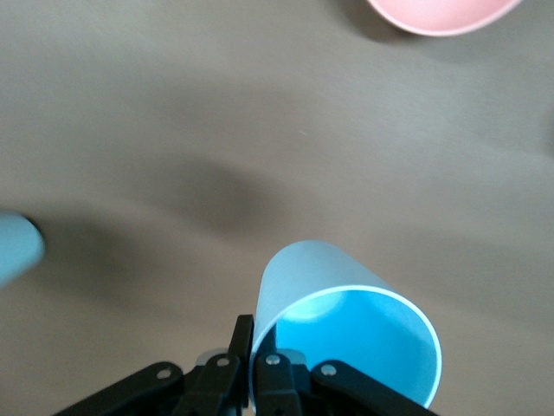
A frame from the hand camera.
the spot at <59, 315> depth from viewpoint: 40.6 cm
the spot at <428, 252> → the spot at <402, 115> length: 14.1 cm
the spot at <263, 130> / the spot at <512, 202> distance: 24.8 cm
foreground pick, the spot at <357, 233> vs the spot at <287, 360>: the spot at <287, 360>
